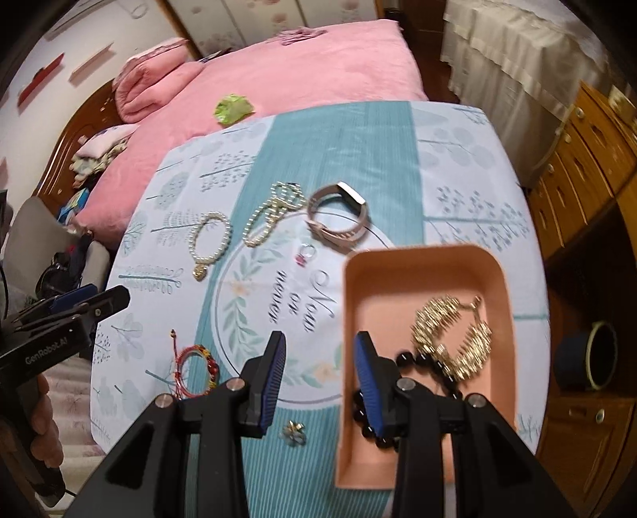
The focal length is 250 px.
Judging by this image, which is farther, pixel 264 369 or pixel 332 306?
pixel 332 306

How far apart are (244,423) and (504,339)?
185 millimetres

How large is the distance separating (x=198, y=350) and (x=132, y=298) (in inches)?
7.17

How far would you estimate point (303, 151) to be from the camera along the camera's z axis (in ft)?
1.014

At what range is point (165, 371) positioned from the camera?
9.47 inches

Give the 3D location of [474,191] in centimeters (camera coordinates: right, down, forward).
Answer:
(17.6, -9.5, 22.5)

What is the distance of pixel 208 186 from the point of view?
33.7cm

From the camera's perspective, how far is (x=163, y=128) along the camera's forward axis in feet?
2.892

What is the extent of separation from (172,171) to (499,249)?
0.555 metres

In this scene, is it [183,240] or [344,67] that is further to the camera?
[344,67]

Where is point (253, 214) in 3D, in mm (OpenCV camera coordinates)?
(-82, -75, 288)

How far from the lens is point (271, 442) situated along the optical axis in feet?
0.611

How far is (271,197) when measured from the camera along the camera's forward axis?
11.44 inches

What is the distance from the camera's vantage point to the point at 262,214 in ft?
0.931

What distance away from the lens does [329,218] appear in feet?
0.844

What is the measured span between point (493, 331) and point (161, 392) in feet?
1.196

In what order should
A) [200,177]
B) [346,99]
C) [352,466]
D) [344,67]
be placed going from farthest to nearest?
[344,67] → [346,99] → [200,177] → [352,466]
